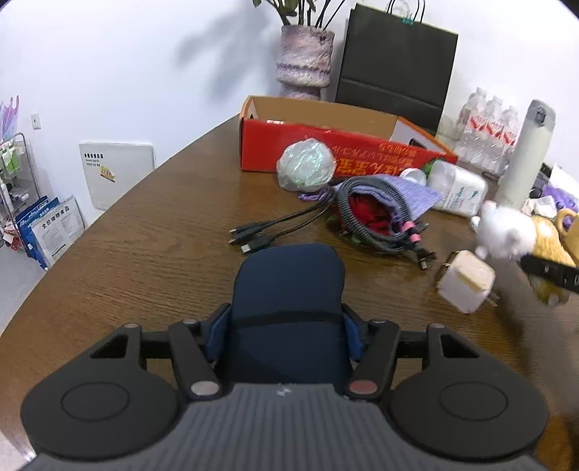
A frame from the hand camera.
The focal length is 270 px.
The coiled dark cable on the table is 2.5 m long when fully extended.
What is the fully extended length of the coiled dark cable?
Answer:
2.5 m
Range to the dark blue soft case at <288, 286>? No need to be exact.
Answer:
125 mm
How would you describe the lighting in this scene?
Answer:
Bright and even
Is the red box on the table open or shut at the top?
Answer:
The red box is open at the top.
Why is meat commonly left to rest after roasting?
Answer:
Resting allows the juices to redistribute, so that less liquid is lost when the meat is carved.
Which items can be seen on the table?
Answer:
A red box, a coiled dark cable, a crumpled clear plastic ball, a white cube, a vase and clear bottles
